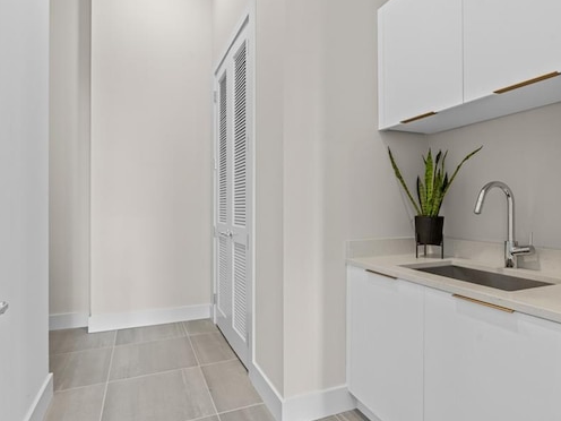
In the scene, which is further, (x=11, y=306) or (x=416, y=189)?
(x=416, y=189)

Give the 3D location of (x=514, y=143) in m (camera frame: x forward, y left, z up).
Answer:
(1.66, -1.07, 0.31)

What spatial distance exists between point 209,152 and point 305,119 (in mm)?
1885

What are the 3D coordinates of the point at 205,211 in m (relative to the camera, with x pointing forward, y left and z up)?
(3.44, 0.73, -0.01)

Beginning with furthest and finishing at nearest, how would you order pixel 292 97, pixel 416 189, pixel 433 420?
1. pixel 416 189
2. pixel 292 97
3. pixel 433 420

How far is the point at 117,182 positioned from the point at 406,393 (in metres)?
2.76

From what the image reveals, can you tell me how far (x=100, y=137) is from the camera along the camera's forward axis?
3.07 metres

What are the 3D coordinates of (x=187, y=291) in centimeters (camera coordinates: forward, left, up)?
(336, 89, -77)

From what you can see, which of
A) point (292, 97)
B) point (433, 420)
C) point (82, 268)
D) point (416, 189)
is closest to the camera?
point (433, 420)

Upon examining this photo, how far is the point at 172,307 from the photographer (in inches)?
130

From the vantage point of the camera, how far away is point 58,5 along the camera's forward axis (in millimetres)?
3114

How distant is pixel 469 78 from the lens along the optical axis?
1434mm

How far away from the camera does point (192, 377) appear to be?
2.21 m

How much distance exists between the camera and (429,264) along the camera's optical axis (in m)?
1.73

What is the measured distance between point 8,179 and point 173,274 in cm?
215

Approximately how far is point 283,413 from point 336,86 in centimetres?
162

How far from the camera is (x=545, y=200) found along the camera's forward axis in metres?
1.56

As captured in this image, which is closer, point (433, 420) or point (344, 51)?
point (433, 420)

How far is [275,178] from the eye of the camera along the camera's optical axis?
5.93ft

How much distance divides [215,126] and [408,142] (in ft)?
6.07

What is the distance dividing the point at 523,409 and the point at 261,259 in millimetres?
1300

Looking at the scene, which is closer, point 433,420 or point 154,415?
point 433,420

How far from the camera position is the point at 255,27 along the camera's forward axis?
6.95 ft
